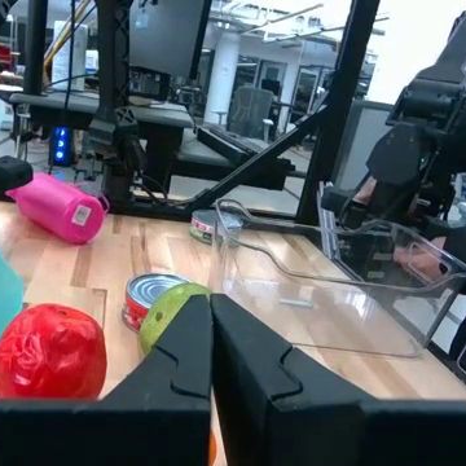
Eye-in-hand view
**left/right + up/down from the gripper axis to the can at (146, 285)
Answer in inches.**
Left 1.5 inches, down 5.7 inches

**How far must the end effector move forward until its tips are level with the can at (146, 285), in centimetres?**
About 30.4 centimetres

